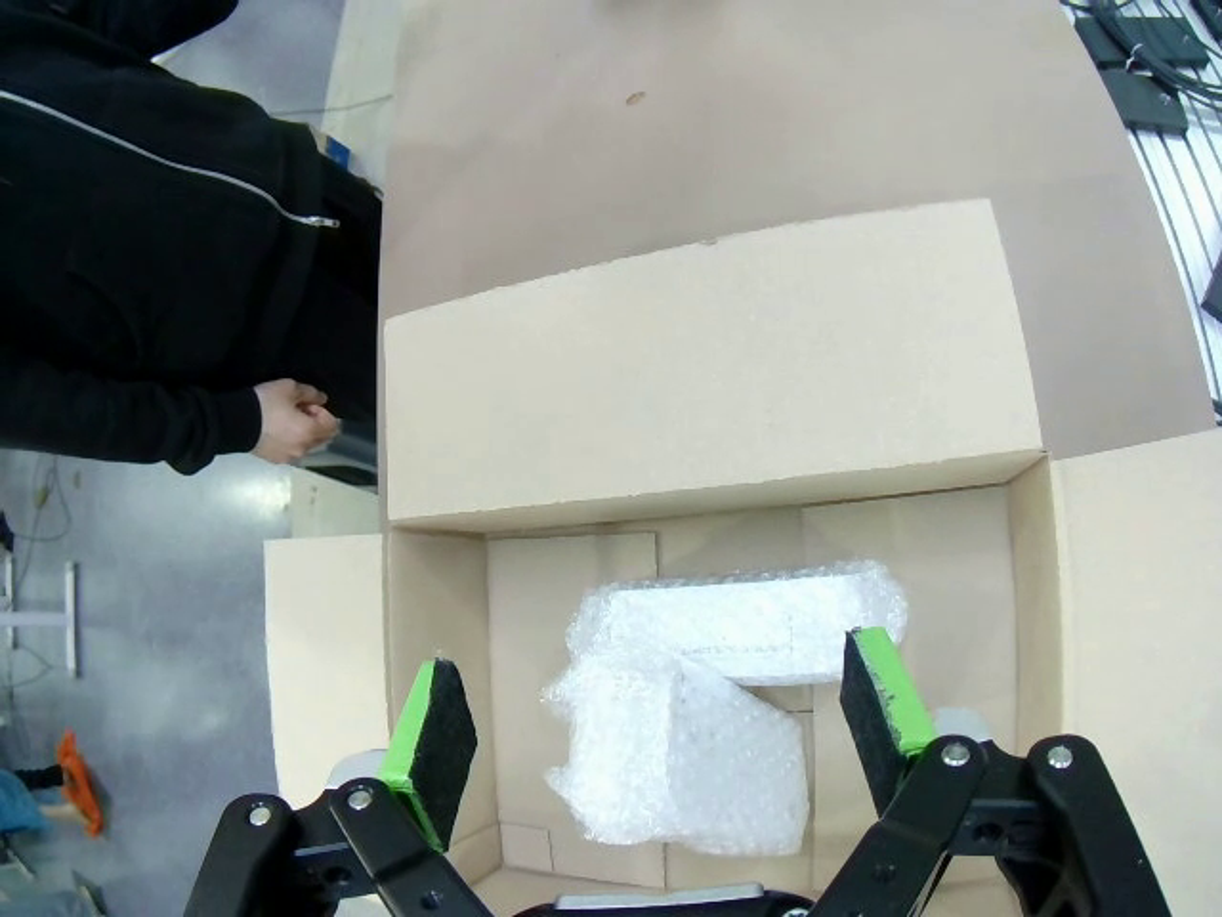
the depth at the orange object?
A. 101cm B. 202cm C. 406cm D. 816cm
B
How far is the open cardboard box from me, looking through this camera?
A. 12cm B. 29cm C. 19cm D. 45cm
B
